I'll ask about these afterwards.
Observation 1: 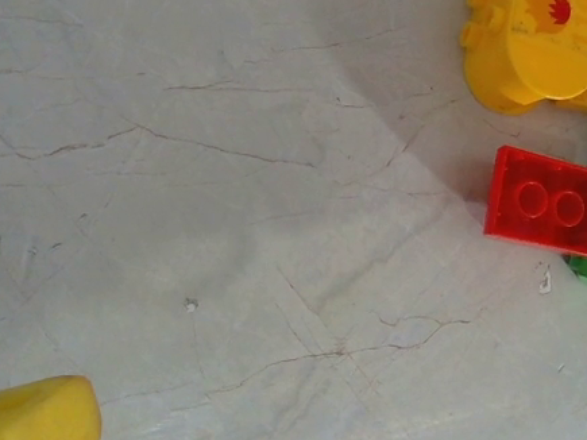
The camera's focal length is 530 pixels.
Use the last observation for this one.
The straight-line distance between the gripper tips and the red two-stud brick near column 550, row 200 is 126 mm.
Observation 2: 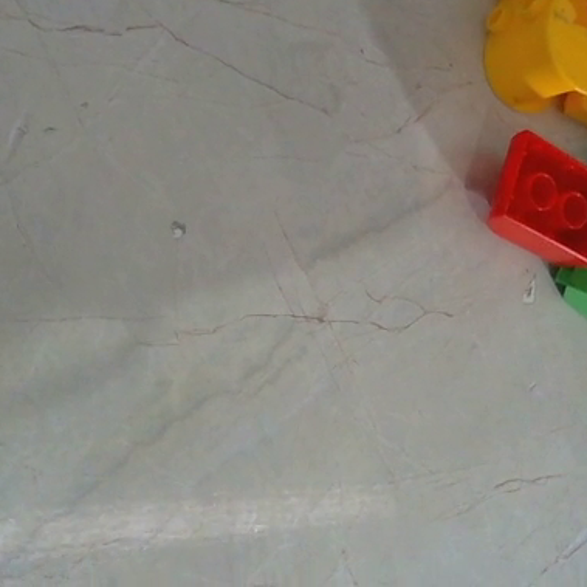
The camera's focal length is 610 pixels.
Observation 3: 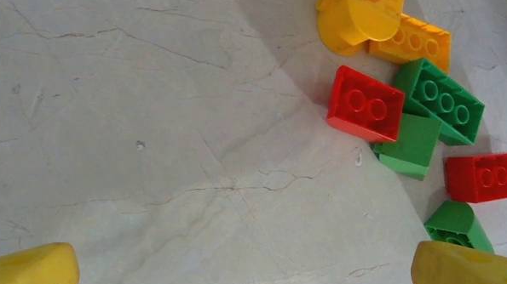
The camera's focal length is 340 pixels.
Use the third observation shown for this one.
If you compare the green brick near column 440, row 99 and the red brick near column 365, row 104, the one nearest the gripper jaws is the red brick.
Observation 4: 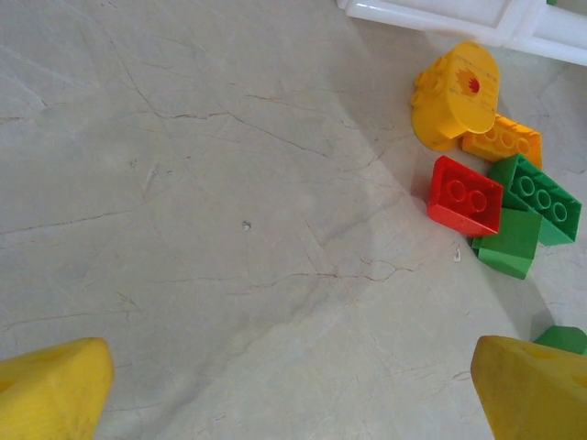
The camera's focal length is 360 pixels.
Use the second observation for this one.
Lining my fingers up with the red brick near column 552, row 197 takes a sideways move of 91 mm to the right.
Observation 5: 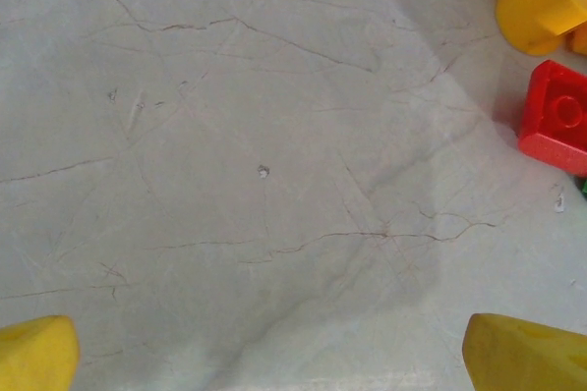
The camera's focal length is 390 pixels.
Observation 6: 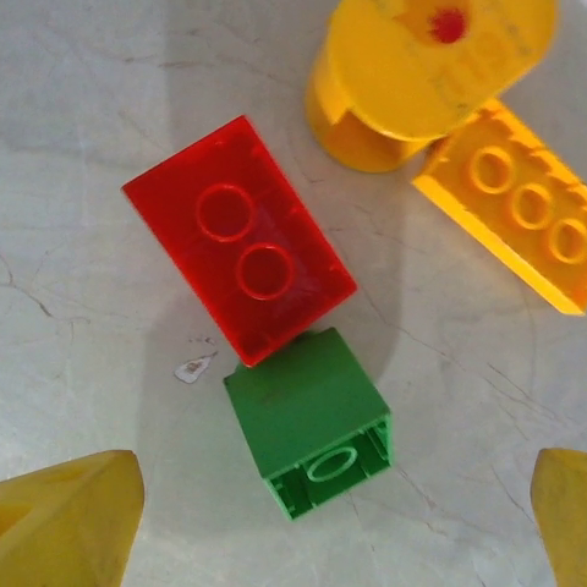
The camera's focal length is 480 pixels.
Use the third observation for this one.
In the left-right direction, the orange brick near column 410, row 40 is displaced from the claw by 116 mm to the right.
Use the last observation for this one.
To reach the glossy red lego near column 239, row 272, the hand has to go left.
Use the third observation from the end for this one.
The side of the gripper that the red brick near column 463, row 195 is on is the right.
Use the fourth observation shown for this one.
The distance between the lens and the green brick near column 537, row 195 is 239 mm.
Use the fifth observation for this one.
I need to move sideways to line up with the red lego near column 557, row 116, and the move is 114 mm to the right.
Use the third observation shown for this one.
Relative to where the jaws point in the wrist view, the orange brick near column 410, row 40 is 30 mm up.
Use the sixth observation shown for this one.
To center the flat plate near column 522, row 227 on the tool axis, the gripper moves 54 mm to the right and 30 mm up.
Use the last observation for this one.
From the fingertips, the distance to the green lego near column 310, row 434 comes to 14 mm.
